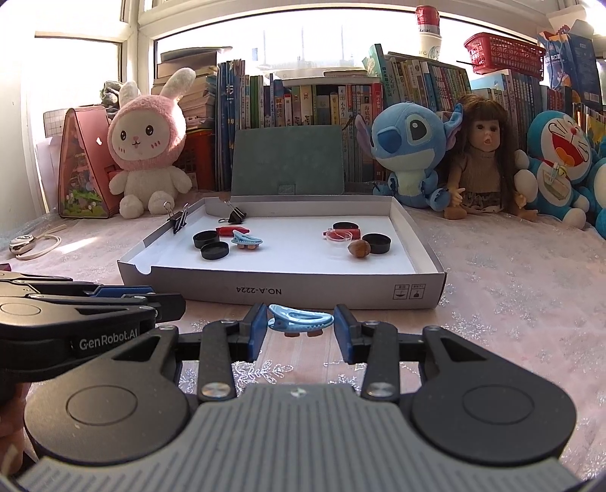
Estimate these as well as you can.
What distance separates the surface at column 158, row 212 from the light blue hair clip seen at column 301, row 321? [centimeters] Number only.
43
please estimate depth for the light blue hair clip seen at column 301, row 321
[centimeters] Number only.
14
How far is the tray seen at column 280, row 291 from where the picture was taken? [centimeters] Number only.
22
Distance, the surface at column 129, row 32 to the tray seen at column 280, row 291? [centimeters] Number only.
99
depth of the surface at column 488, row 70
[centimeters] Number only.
47
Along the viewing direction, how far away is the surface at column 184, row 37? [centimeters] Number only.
69
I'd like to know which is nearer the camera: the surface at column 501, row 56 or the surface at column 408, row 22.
surface at column 501, row 56
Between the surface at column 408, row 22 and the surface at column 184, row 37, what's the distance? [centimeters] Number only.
70
